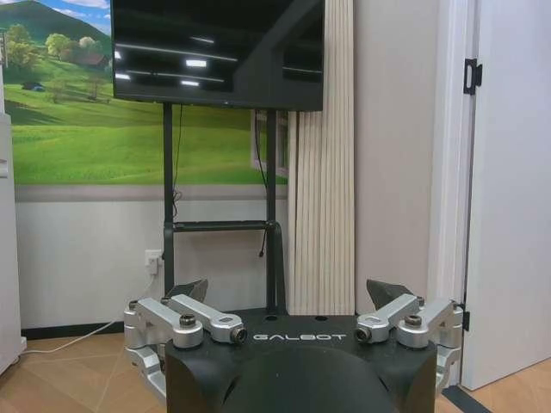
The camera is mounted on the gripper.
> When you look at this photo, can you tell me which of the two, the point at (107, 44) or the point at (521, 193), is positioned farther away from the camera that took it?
the point at (107, 44)
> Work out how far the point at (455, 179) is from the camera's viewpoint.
approx. 124 cm
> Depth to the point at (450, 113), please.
approx. 122 cm
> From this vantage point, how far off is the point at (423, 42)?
approx. 134 cm
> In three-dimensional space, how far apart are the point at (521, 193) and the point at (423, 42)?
approx. 71 cm
